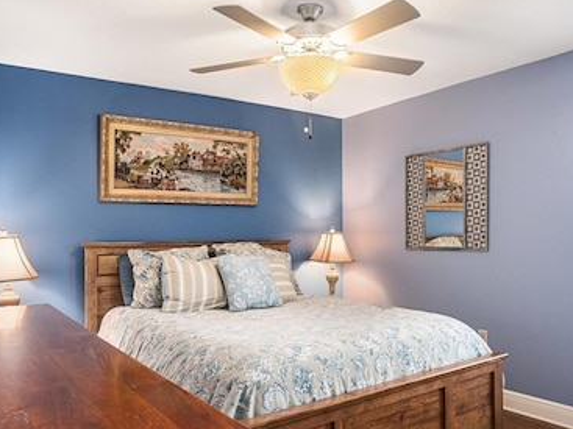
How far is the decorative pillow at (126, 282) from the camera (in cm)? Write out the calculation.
Endpoints: (123, 253), (128, 306)
Physical size ≈ 38.6 cm
Apparent size = √((128 - 123)² + (306 - 253)²) = 53 px
Focal length ≈ 490 px
Depth = focal length · physical size / apparent size = 490 · 38.6 / 53 = 356.9 cm
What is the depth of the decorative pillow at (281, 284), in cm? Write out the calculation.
Endpoints: (276, 261), (290, 302)
Physical size ≈ 33.7 cm
Apparent size = √((290 - 276)² + (302 - 261)²) = 43 px
Depth = focal length · physical size / apparent size = 490 · 33.7 / 43 = 384.0 cm
